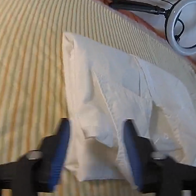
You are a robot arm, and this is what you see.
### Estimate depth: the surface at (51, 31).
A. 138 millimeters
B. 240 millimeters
B

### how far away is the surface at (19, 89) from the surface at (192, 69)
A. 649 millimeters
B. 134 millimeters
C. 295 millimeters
A

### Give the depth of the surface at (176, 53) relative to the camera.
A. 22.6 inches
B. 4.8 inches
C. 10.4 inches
A

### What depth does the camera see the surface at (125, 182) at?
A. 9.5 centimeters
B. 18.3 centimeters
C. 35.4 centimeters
B

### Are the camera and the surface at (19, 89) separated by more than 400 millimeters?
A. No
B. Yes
A

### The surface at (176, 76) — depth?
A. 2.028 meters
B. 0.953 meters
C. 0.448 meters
C

